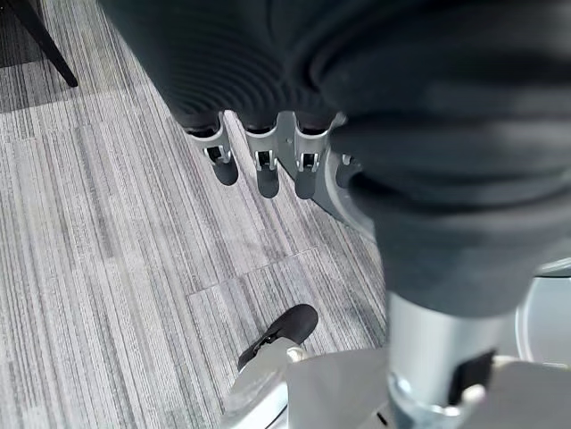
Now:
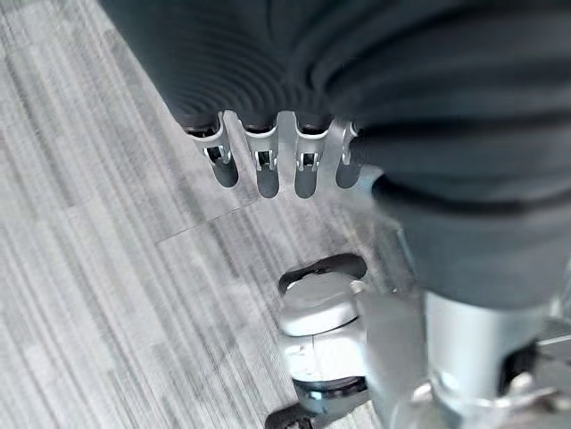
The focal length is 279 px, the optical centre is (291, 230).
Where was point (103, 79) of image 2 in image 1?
[161, 152]
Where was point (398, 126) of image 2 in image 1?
on the gripper
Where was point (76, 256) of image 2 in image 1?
[104, 307]
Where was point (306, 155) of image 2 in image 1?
on the gripper
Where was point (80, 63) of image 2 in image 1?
[142, 140]
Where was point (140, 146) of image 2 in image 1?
[184, 207]
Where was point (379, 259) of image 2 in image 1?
hidden
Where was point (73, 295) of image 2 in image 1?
[92, 348]
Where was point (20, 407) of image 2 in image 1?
out of view
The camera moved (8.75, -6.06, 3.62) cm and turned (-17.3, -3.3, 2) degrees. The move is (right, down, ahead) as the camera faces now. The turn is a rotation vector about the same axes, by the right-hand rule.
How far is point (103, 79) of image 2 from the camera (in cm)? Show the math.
In image 1: (161, 152)
Lens distortion: small
With the camera's turn undone = (161, 152) rotated by (17.3, 3.3, -2) degrees = (159, 58)
Disparity in x = 159 − 103 = 56 px
Pixels from centre = 159 − 291 = -132 px
Depth = (focal length × move right − pixels from centre × move ahead) / disparity = (279 × 8.75 − (-132) × 3.62) / 56 = (2441.25 − (-477.84)) / 56 = 2919.09 / 56 = 52.1 cm
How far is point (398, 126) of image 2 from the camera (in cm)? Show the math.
In image 1: it moves with the camera, so can't triangulate
Estimated depth ≈ 6.1 cm
